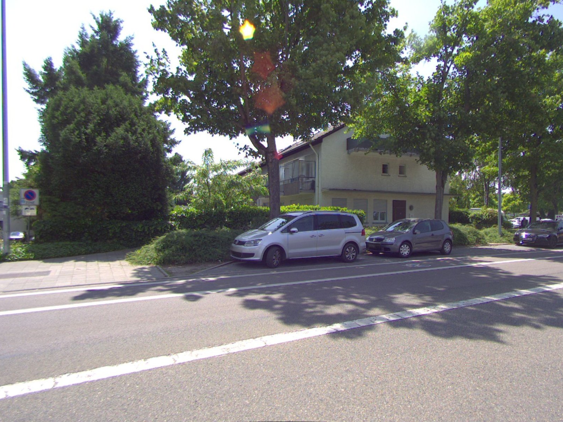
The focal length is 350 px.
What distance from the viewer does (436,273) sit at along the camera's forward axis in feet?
28.3

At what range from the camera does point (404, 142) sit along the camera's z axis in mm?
18724

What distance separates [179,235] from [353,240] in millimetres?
5901

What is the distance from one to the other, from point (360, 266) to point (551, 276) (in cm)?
460

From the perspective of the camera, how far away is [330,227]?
11.6m

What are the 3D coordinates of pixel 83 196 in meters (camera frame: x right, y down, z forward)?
(-7.58, -0.54, 13.43)

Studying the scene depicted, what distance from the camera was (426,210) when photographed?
92.9ft

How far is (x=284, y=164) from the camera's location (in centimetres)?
3117

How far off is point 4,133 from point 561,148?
27.7m

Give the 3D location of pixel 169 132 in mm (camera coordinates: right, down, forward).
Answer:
(-9345, -6365, 29292)

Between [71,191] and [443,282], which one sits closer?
[443,282]

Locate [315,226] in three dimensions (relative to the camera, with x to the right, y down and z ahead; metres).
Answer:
(1.10, 0.50, 11.27)

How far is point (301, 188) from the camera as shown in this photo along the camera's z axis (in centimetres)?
2539

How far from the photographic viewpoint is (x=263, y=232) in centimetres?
1052

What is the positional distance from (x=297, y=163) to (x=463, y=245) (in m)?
14.7

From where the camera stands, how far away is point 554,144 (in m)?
21.2

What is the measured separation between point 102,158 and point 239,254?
22.5 feet

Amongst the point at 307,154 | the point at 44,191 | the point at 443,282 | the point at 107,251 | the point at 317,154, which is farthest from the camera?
the point at 307,154

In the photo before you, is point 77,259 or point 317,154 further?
point 317,154

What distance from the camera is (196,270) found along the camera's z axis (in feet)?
30.9

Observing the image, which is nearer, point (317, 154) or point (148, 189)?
point (148, 189)

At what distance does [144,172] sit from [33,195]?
155 inches

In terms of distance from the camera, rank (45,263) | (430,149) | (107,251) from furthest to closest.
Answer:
(430,149), (107,251), (45,263)
